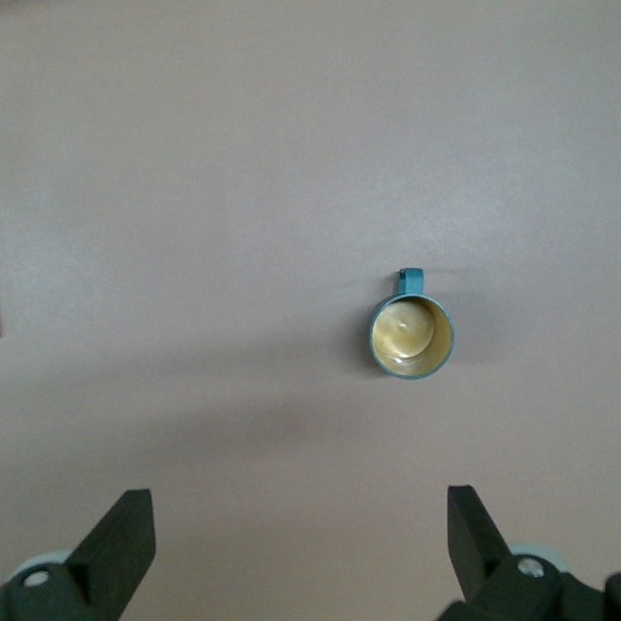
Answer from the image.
To push the cup out of the shot without it ever being centred, should the camera turn right or left? left
After a horizontal flip (left swapped with right), which half of the image would the cup be in, left or right? left
